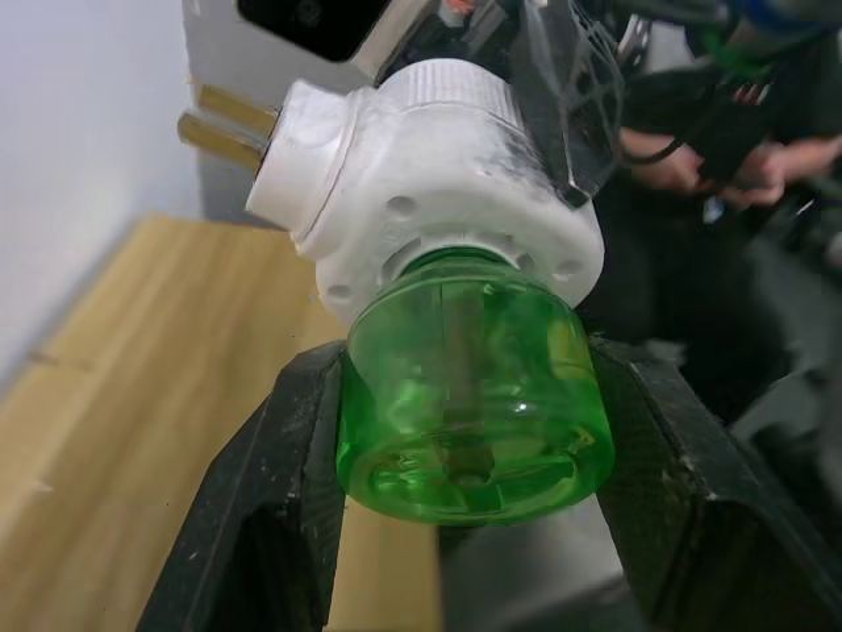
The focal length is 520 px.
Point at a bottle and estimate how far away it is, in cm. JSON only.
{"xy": [474, 394], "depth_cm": 6.9}
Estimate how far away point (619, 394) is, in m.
0.077
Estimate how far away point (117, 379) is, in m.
0.378
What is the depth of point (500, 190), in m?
0.088
